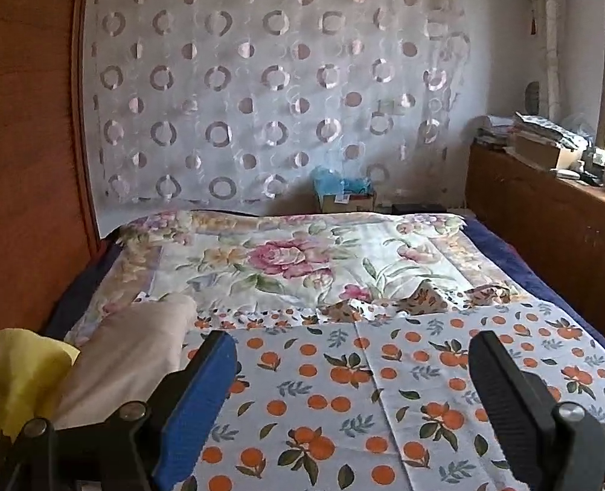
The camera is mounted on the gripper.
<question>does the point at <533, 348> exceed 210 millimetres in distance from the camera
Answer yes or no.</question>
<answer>yes</answer>
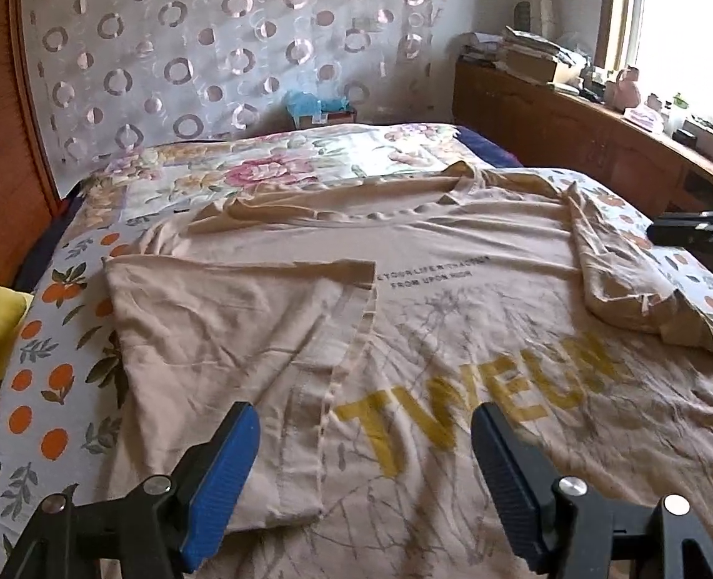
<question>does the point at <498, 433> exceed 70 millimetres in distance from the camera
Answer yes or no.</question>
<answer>yes</answer>
